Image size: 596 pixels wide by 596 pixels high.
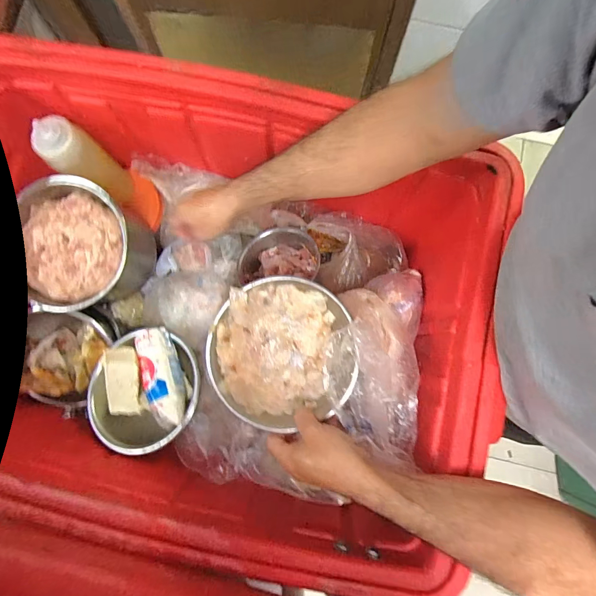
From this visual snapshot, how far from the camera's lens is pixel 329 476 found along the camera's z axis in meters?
0.331

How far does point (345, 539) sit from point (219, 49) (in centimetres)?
117.3

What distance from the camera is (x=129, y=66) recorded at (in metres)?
0.404

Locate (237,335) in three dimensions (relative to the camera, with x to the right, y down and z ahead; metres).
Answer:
(-0.074, 0.045, 0.431)

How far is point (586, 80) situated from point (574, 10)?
0.036m

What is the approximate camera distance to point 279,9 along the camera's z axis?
35.35 inches

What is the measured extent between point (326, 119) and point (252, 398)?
0.333 meters

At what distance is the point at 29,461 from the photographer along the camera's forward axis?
38.1 cm

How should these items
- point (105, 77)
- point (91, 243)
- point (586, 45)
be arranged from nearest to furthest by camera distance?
point (586, 45), point (105, 77), point (91, 243)

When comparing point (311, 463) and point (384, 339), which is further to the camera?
point (384, 339)

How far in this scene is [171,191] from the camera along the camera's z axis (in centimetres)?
57.8

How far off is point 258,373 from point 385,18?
0.968m

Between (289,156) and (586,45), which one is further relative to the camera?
(289,156)

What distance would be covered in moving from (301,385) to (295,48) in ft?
3.193

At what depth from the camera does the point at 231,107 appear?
0.421 m

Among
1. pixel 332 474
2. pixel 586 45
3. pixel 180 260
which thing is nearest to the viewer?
pixel 586 45

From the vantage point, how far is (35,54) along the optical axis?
1.326 ft

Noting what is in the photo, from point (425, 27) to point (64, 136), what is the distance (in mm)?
868

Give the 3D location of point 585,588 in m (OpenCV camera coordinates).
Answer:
(0.199, 0.202, 0.247)

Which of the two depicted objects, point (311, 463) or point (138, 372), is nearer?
point (311, 463)

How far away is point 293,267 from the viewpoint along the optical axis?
21.10 inches

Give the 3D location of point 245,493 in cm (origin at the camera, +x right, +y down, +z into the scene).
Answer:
(-6.1, 22.9, 41.7)

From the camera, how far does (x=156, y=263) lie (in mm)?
595
